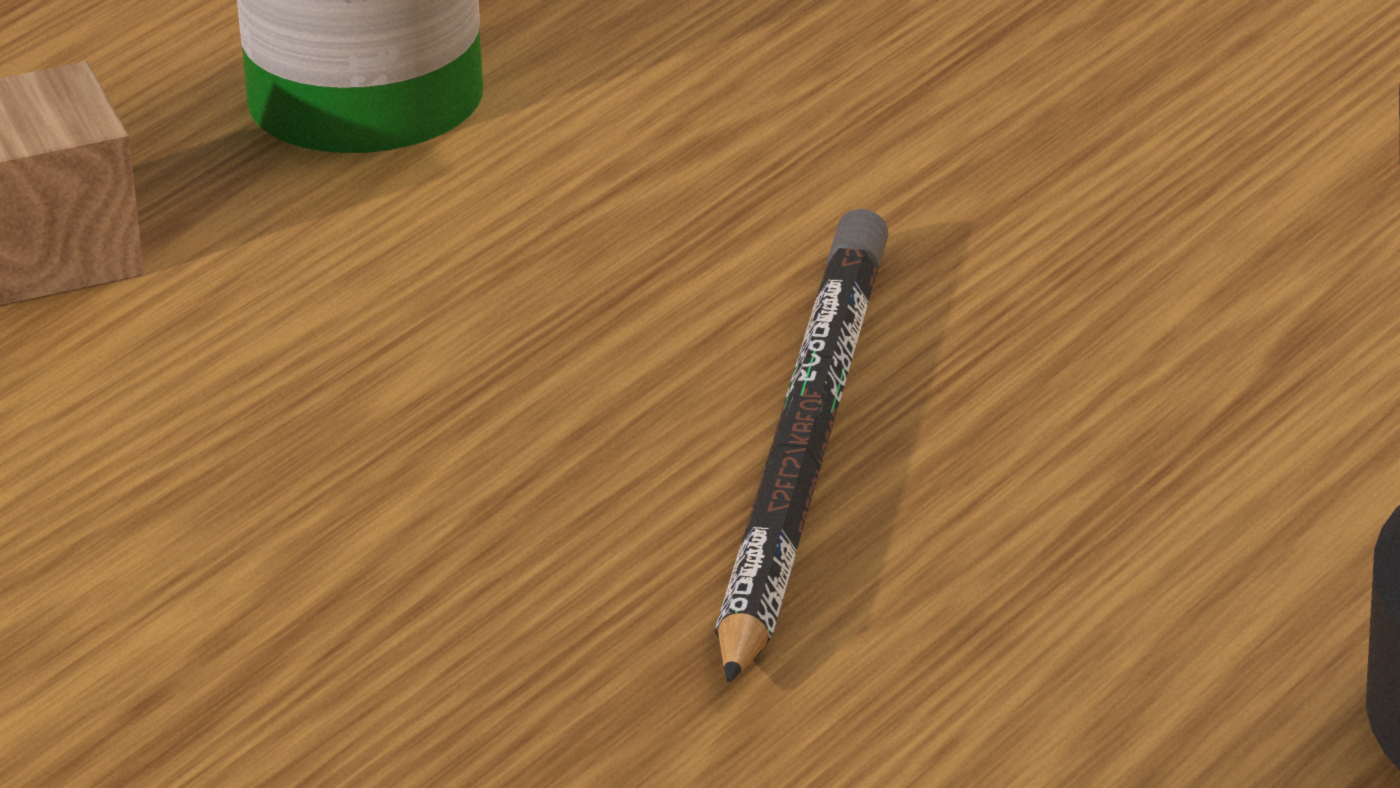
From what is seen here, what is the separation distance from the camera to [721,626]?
79.9cm

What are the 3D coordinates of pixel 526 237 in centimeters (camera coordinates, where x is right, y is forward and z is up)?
(-3.3, 92.1, 3.0)

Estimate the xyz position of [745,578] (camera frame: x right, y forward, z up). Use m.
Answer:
(0.008, 0.806, -0.031)

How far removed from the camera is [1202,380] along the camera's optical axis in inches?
34.27

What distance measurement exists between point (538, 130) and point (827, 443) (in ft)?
0.445

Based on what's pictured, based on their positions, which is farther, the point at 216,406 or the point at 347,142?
the point at 347,142

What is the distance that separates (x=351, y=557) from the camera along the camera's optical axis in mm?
831

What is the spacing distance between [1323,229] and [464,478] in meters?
0.179

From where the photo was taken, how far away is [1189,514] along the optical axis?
0.834 meters

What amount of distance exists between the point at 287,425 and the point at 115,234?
64 mm

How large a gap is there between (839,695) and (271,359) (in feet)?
0.491

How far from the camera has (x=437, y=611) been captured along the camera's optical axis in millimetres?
817

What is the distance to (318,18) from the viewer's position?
3.065ft

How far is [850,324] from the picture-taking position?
87.6cm

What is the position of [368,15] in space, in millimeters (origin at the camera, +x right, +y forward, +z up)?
(-65, 933, 74)

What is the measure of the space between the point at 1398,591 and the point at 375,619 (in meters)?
0.176

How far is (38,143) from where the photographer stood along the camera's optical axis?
2.932ft

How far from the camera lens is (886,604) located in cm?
81.5

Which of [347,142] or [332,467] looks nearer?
[332,467]

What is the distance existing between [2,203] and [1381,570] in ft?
0.919
